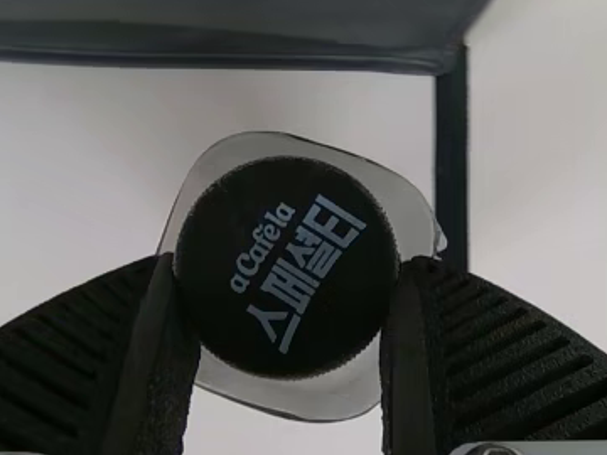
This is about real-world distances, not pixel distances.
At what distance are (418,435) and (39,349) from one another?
0.05m

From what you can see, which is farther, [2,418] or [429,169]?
[429,169]

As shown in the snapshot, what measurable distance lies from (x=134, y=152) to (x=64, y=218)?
4.6 centimetres

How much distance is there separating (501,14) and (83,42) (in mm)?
220

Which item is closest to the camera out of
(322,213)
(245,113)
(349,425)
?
(322,213)

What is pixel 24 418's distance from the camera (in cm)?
8.0

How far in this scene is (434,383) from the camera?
0.272 feet

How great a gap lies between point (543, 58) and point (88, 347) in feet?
1.08

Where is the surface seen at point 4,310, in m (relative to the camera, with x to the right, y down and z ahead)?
(-0.142, 0.040, 0.321)

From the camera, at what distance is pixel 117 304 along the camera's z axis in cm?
10.3

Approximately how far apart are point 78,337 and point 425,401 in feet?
0.16

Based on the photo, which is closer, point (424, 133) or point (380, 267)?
point (380, 267)

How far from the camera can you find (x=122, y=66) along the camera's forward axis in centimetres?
34.1

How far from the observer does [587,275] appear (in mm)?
338

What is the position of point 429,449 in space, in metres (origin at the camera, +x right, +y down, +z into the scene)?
(0.014, 0.025, 0.072)

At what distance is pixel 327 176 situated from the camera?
10.9 centimetres

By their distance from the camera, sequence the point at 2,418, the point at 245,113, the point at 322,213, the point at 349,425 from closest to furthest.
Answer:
1. the point at 2,418
2. the point at 322,213
3. the point at 349,425
4. the point at 245,113

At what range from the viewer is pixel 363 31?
315 millimetres

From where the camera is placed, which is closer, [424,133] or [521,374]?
[521,374]

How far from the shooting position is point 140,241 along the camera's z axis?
32.9 cm

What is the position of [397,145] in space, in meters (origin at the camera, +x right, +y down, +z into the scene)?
(0.049, -0.043, 0.344)

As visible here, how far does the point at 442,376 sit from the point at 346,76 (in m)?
0.28

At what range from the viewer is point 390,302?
0.11 meters
